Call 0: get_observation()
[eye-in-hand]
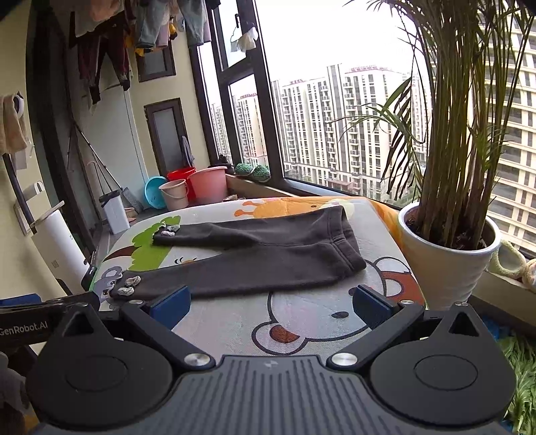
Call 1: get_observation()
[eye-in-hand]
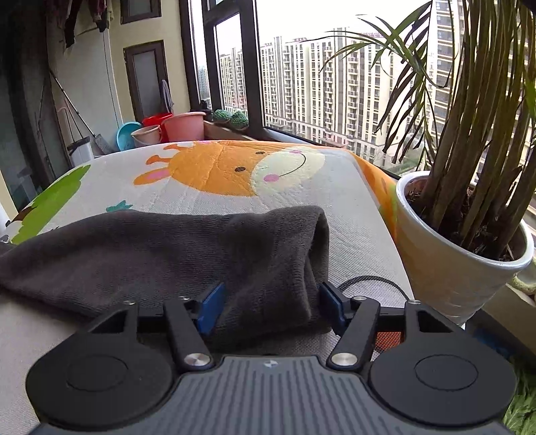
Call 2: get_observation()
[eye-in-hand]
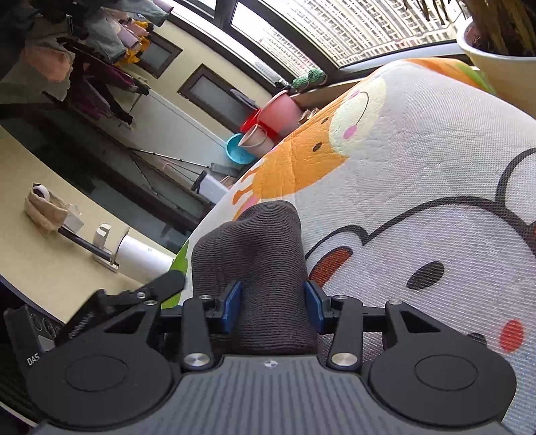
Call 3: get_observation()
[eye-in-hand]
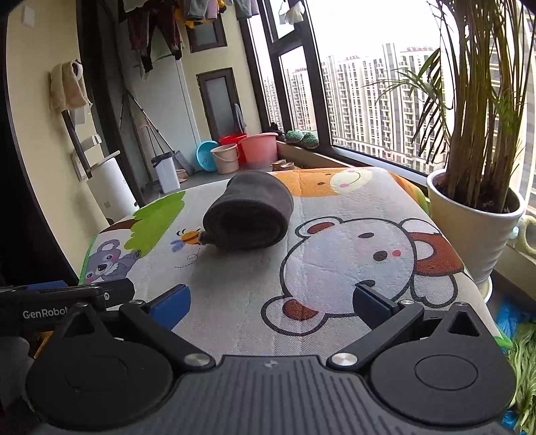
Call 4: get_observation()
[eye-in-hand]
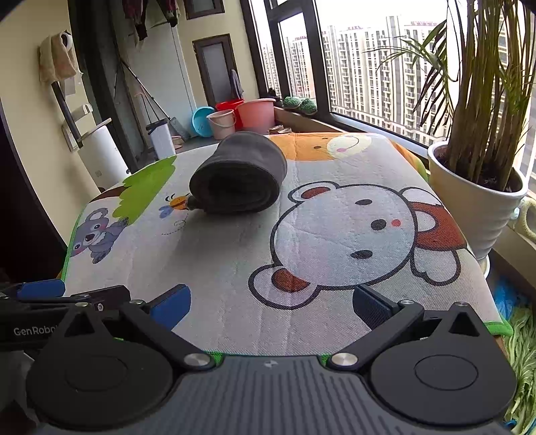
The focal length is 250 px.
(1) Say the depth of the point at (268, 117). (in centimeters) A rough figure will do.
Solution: 230 cm
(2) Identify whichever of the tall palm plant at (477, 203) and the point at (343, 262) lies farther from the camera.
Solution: The tall palm plant at (477, 203)
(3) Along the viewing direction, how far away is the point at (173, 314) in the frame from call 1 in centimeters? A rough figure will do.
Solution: 8 cm
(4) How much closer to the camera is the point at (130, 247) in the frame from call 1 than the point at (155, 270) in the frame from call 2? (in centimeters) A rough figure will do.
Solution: 60 cm
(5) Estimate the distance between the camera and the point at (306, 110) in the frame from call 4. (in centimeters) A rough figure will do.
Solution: 184 cm
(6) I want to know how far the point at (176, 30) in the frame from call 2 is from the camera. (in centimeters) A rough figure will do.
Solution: 204 cm
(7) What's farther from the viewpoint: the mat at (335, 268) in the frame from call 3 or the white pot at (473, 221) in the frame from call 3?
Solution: The white pot
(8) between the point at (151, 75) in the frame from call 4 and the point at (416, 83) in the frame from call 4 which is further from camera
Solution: The point at (151, 75) in the frame from call 4
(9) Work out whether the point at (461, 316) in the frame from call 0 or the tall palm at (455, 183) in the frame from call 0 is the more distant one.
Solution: The tall palm at (455, 183) in the frame from call 0
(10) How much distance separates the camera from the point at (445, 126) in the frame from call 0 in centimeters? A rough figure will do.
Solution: 45 cm
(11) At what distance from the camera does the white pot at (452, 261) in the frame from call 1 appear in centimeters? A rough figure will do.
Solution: 31 cm
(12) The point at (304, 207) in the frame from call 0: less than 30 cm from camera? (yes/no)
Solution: No
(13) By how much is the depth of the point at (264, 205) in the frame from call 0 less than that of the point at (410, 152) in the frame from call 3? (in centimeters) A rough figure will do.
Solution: 55 cm
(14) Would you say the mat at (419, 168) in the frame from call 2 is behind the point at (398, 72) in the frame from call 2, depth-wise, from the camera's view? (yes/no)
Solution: No
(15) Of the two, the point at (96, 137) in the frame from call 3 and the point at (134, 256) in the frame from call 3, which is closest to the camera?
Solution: The point at (134, 256) in the frame from call 3
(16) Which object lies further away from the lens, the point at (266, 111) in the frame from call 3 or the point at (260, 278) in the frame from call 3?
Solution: The point at (266, 111) in the frame from call 3
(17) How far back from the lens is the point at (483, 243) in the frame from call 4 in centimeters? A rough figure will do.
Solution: 50 cm
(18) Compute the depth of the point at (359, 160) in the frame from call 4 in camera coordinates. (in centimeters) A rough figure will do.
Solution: 39 cm
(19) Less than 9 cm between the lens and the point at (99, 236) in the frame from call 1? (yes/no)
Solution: No
